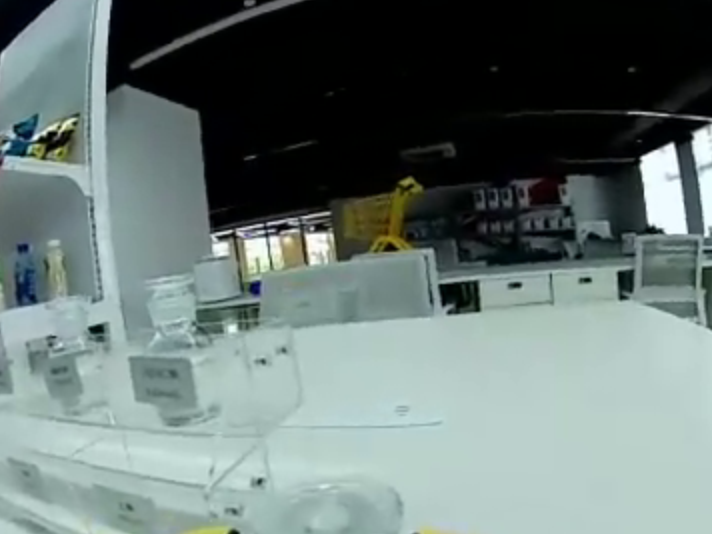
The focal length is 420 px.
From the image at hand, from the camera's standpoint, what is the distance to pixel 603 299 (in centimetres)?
204.1

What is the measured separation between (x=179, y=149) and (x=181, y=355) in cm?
367.1

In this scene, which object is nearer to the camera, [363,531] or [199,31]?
[363,531]

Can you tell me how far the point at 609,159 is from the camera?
4.434 m

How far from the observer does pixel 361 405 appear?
42.8 centimetres

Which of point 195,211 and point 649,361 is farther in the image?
point 195,211

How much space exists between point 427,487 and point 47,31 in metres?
1.796

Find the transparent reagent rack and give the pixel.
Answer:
[139,451]

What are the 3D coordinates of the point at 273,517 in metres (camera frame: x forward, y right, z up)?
(0.086, -0.019, -0.059)

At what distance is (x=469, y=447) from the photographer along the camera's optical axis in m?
0.301

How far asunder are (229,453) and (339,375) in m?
0.354

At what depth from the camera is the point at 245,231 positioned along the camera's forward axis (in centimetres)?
535.6

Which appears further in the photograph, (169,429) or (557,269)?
(557,269)

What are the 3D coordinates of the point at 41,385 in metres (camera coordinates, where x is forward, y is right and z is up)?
(0.265, -0.257, -0.087)

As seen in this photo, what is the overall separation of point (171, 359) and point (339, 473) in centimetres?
15.1

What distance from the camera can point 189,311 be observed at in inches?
9.63

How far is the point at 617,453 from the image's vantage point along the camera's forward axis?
0.795ft

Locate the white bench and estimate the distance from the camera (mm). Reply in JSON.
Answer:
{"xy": [669, 451], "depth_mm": 224}

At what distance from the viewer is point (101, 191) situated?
104.2 cm
